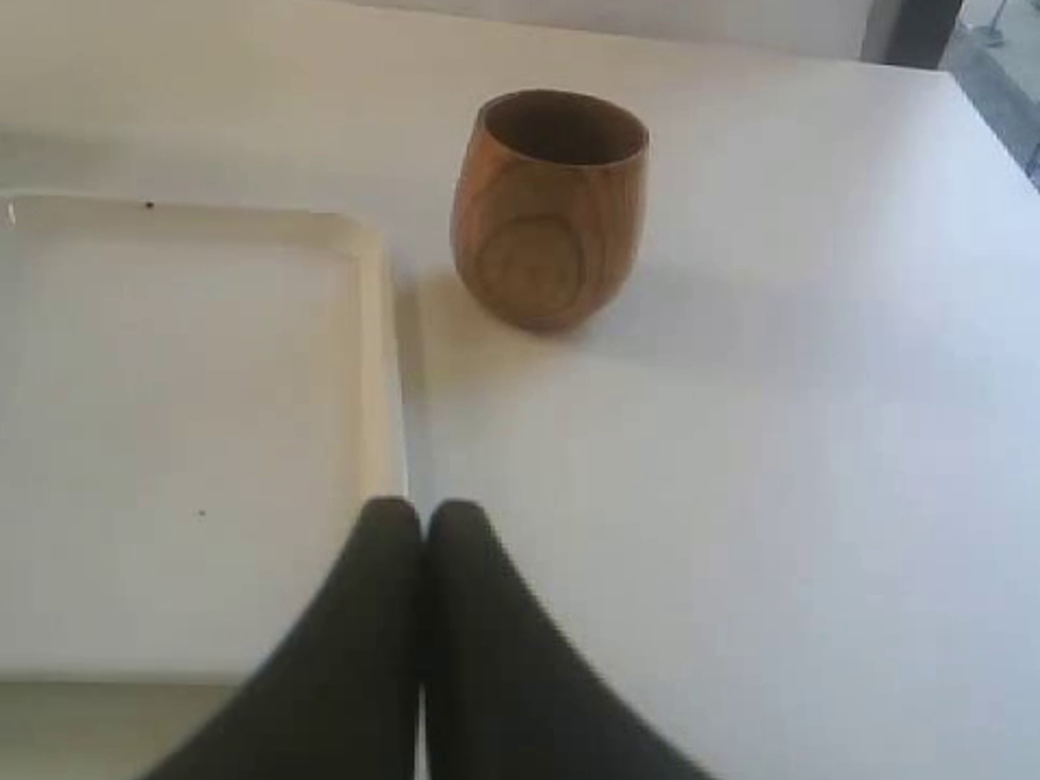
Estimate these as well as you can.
On the image's horizontal axis, does the white tray seen at [103, 450] fall left or right of the wooden cup seen at [552, 185]?
(A) right
(B) left
(B)
From what you can see, is the wooden cup seen at [552, 185] narrow enough to fit between fingers opened to 100 millimeters?
(A) Yes
(B) No
(A)
The wooden cup seen at [552, 185] stays where it is. Does the white tray seen at [103, 450] need to move up or down in the image to get there?
(A) down
(B) up
(B)
